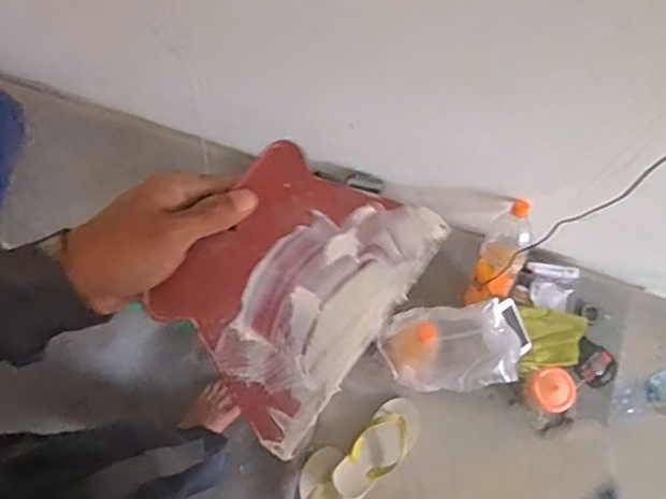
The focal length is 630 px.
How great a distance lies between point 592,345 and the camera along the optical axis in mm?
1288

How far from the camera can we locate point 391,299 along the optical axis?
1.223ft

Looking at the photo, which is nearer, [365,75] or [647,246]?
[365,75]

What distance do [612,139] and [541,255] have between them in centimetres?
45.5

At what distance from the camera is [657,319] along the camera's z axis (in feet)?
4.48

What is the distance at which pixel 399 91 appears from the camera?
1.00 m

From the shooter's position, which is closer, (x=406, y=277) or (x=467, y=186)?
(x=406, y=277)

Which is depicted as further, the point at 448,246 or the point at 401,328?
the point at 448,246

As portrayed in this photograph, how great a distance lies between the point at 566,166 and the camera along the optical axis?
3.220ft

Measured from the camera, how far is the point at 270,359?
35.4cm

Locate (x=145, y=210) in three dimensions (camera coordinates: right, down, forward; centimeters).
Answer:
(-10.1, -2.1, 33.6)

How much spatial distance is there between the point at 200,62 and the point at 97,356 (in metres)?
0.64

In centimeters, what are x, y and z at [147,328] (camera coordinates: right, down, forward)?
(-38.0, 16.2, 128.4)

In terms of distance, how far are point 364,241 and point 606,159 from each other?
67.9 centimetres

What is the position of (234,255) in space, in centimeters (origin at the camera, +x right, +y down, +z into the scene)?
(-5.8, 0.3, 36.8)

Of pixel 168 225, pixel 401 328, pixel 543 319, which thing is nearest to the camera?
pixel 168 225

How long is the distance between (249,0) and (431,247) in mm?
637

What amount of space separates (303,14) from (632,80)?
44.9cm

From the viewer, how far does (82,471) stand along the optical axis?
17.75 inches

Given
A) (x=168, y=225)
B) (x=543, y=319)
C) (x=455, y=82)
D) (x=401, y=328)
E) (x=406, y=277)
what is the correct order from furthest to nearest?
(x=543, y=319), (x=401, y=328), (x=455, y=82), (x=406, y=277), (x=168, y=225)

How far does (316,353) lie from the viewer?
35.9 cm

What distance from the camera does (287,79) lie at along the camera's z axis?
103.0 cm

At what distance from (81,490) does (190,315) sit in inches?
6.90
